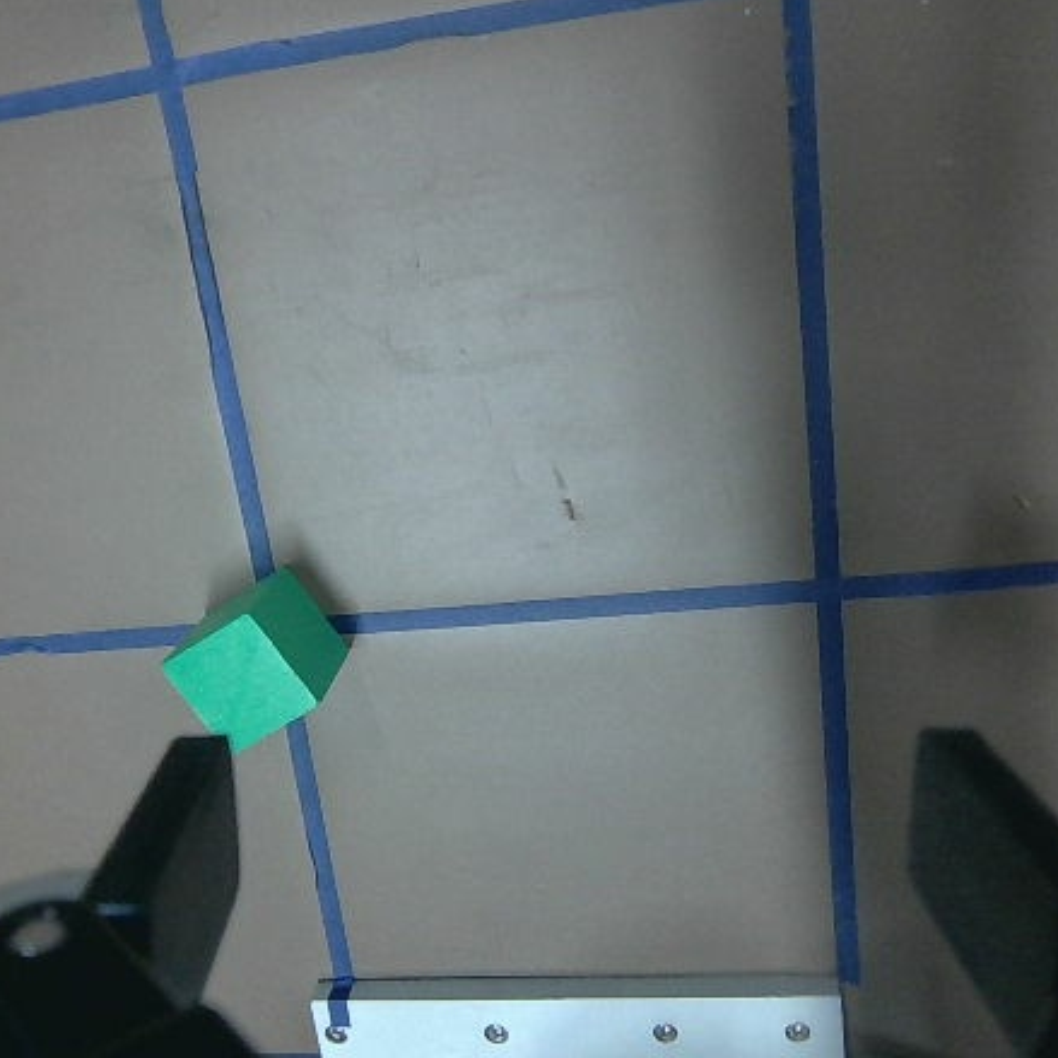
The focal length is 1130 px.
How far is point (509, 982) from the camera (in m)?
0.543
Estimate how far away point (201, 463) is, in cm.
48.6
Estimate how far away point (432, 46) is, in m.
0.422
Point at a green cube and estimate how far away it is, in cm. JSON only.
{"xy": [261, 661], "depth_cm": 45.0}
